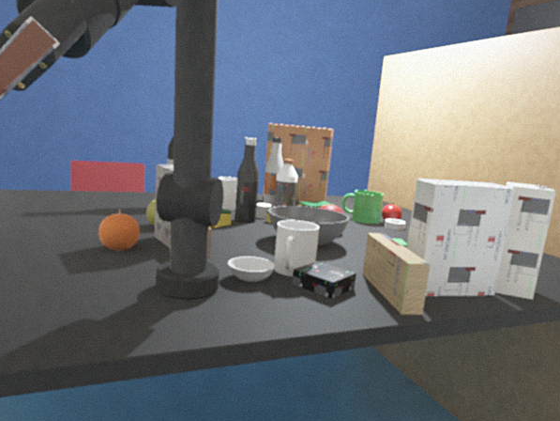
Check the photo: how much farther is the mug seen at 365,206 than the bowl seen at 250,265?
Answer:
0.53 m
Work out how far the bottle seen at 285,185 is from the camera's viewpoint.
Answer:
1.40 m
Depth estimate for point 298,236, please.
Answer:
0.82 m
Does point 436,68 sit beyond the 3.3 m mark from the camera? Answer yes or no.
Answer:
no
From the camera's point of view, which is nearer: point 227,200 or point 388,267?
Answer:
point 388,267
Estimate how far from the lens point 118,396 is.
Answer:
1.43 m
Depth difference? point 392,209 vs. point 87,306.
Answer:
0.75 m
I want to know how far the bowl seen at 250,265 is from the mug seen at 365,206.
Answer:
0.63 m
